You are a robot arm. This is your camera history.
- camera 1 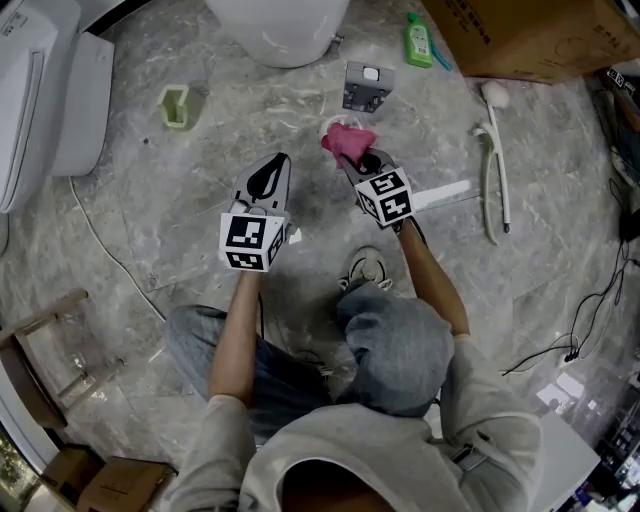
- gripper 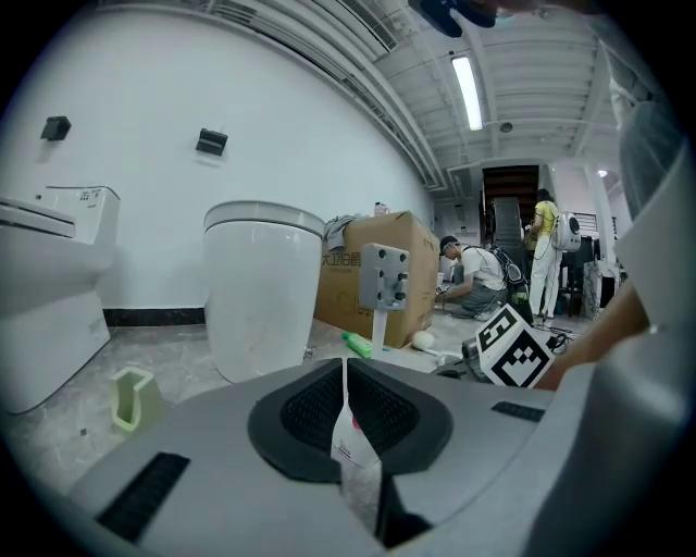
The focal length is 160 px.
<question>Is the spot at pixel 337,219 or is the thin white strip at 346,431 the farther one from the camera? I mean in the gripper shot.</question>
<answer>the spot at pixel 337,219</answer>
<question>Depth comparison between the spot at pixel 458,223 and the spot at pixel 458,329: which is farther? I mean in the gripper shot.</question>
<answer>the spot at pixel 458,223</answer>
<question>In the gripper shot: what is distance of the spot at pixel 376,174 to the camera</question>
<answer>189.1 cm</answer>
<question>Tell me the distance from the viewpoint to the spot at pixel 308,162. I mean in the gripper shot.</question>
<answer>117.3 cm</answer>
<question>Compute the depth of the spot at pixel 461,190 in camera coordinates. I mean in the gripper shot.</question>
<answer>345.1 cm</answer>
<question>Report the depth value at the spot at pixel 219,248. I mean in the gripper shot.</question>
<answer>29.9 cm</answer>
